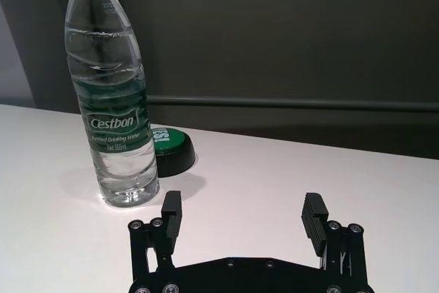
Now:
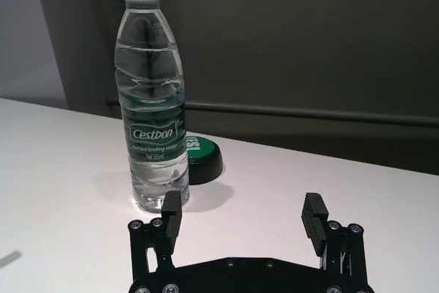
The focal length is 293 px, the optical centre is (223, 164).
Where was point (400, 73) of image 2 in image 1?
[373, 60]
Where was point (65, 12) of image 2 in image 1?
[25, 6]
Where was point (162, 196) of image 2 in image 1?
[131, 190]
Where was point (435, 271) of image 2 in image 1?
[407, 248]
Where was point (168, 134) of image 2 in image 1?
[129, 122]
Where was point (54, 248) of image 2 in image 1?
[12, 250]
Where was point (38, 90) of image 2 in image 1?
[2, 90]
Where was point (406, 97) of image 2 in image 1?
[380, 84]
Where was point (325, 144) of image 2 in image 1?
[304, 134]
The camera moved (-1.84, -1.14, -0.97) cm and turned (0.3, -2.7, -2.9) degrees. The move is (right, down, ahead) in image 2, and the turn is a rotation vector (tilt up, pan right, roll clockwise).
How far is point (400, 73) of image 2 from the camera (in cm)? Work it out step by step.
Same point in image 1: (373, 60)
Lens distortion: small
Without the rotation = (373, 60) rotated by (-0.3, 2.7, 2.9) degrees = (396, 67)
Disparity in y = 67 − 73 = -6 px, too small to triangulate
Depth by eye ≈ 79.2 cm
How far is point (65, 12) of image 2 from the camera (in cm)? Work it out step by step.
Same point in image 1: (25, 6)
Lens distortion: small
Without the rotation = (25, 6) rotated by (-0.3, 2.7, 2.9) degrees = (53, 3)
Disparity in x = 53 − 65 = -12 px
Pixels from centre = 53 − 223 = -170 px
Depth = (focal length × move right − pixels from centre × move ahead) / disparity = (293 × (-1.84) − (-170) × (-0.97)) / (-12) = (-539.12 − 164.9) / (-12) = -704.02 / (-12) = 58.7 cm
